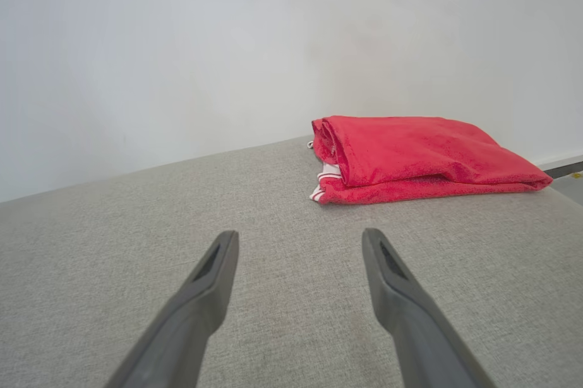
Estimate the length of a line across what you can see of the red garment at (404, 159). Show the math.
Real size ≈ 20.2 cm
Opposite edges: (321, 159), (525, 159)
Size in pixels = 525 - 321 = 204 px
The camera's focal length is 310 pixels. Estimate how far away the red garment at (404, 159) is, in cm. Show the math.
Depth = focal length × real size / size in pixels = 310 × 20.2 / 204 = 30.7 cm
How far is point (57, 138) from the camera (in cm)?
53.8
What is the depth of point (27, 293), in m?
0.228
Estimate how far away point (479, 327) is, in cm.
18.0
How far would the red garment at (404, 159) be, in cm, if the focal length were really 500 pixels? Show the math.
Depth = focal length × real size / size in pixels = 500 × 20.2 / 204 = 49.5 cm
